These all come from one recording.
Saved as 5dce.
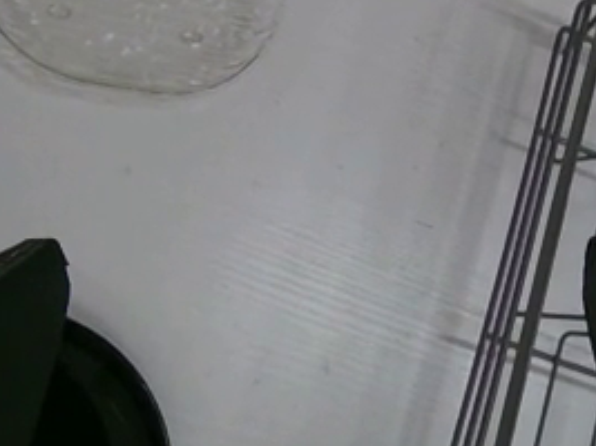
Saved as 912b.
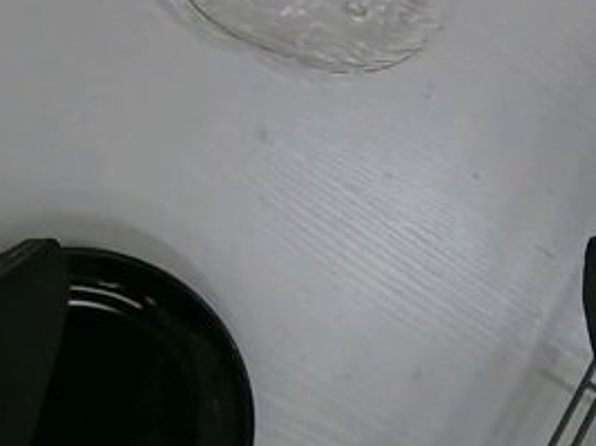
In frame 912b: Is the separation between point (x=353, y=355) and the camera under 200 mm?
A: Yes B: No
B

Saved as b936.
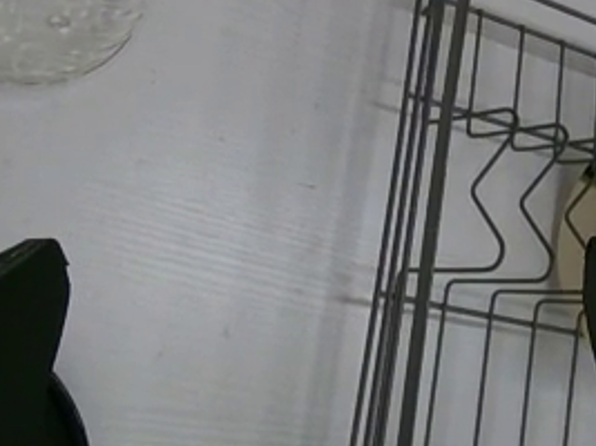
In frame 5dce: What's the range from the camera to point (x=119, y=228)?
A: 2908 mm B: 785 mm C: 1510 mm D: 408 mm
D

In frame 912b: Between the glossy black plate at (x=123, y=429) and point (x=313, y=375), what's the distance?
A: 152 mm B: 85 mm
B

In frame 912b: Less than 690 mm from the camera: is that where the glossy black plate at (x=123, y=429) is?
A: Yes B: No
A

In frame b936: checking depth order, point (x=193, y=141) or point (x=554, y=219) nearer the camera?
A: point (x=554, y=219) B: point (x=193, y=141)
B

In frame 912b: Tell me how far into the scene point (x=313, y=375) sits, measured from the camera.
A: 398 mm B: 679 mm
A

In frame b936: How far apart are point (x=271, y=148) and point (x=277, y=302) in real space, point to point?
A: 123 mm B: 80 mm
B

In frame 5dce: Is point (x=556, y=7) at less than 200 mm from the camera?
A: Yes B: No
B

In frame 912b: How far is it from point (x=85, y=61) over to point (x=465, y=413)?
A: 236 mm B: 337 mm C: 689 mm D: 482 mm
A

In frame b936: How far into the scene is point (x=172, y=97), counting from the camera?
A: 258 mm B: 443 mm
B

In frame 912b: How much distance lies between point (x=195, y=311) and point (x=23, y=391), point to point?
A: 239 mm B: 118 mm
A

